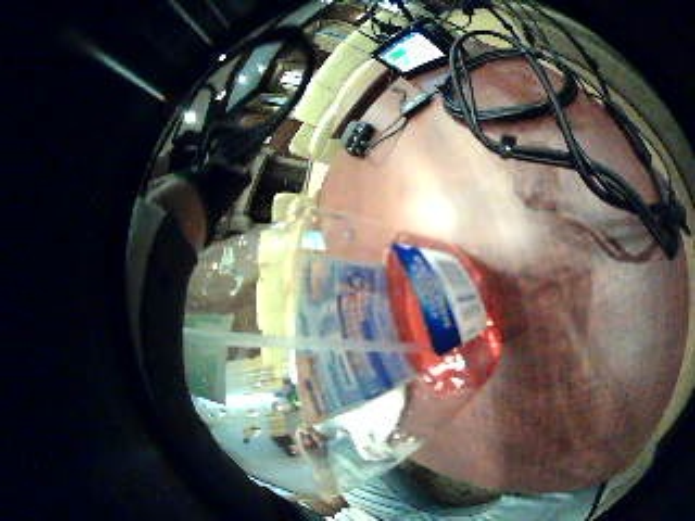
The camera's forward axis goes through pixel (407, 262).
Input: Tell me how far into the scene the point at (396, 202) sits, measured from the camera.
A) 4.9 centimetres
B) 2.2 centimetres
C) 23.4 centimetres
D) 10.7 centimetres
Output: C
Input: I want to know how far the point at (496, 285) is from the camera.
A) 21.9 centimetres
B) 34.2 centimetres
C) 14.0 centimetres
Output: C
Input: What is the depth value of the point at (324, 187)?
A) 80.9 centimetres
B) 26.7 centimetres
C) 46.5 centimetres
D) 15.4 centimetres
Output: C
Input: Using depth, how far is the point at (489, 409) from the point at (396, 202)?
A) 15.4 centimetres
B) 27.2 centimetres
Output: B
Input: What's the distance to the point at (531, 229) from the camera position?
A) 2.8 centimetres
B) 12.1 centimetres
C) 4.5 centimetres
D) 7.4 centimetres
Output: B
Input: Depth-wise, which is further back, the point at (463, 142) or the point at (489, 409)?
A) the point at (489, 409)
B) the point at (463, 142)
Output: B
Input: Would you say the point at (498, 209) lies more than 9 centimetres from where the camera is?
A) No
B) Yes
Output: B
